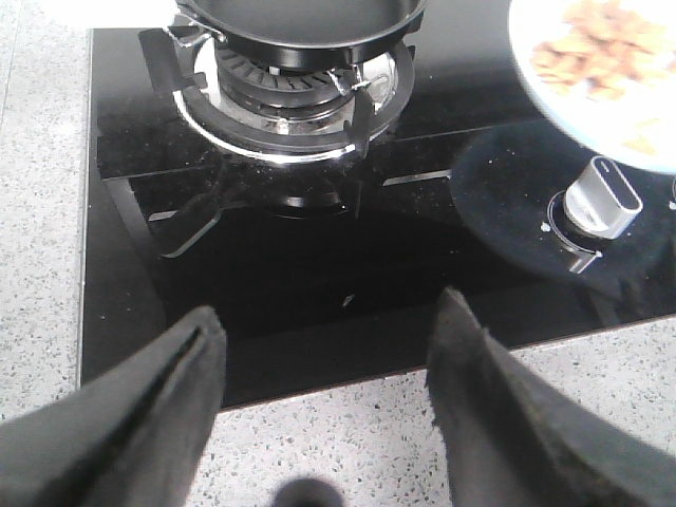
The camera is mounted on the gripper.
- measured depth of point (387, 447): 0.261 m
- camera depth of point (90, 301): 0.293 m
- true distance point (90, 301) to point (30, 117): 0.163 m
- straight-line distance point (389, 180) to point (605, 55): 0.160 m
